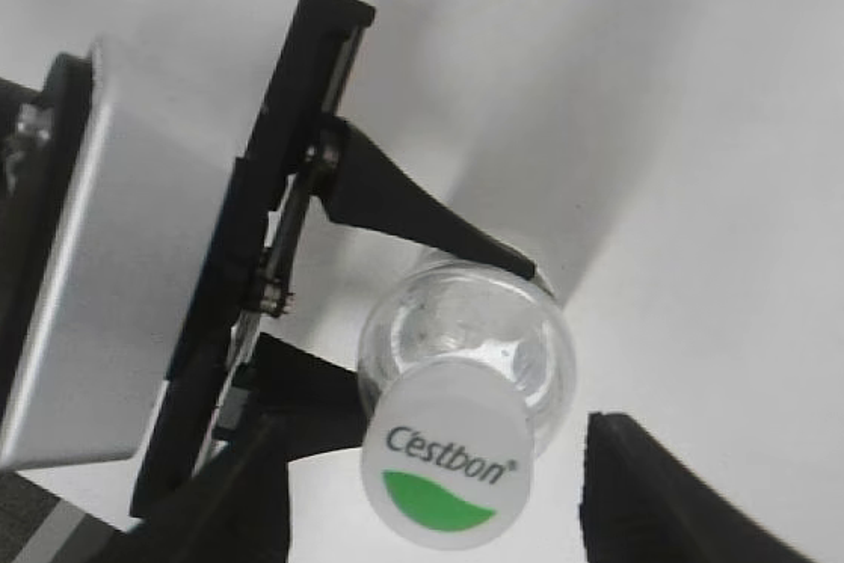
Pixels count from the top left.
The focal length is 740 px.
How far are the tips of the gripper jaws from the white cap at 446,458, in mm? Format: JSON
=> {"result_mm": 19}
